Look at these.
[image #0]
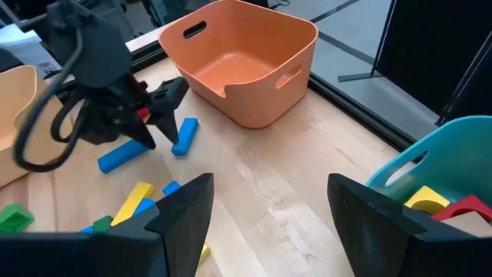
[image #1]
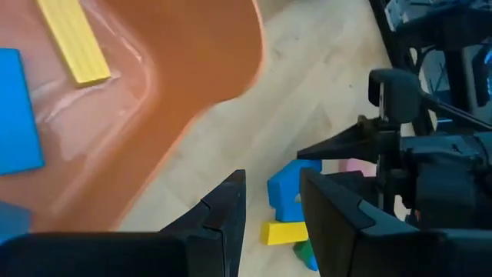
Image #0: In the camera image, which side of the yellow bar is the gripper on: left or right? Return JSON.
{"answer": "right"}
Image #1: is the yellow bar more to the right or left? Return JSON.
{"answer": "left"}
